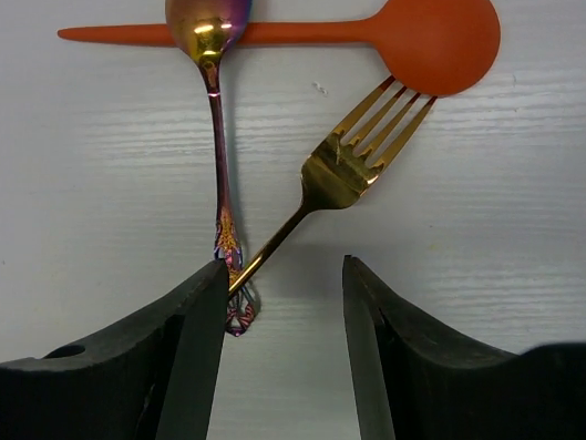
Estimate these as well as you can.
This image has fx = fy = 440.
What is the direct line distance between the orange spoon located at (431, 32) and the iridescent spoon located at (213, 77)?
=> About 0.080 m
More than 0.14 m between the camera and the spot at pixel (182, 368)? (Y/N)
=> N
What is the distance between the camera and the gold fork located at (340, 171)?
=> About 0.157 m
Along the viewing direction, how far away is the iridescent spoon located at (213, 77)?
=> About 0.162 m
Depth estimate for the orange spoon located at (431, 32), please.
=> About 0.149 m
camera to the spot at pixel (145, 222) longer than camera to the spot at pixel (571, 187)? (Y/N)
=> Y
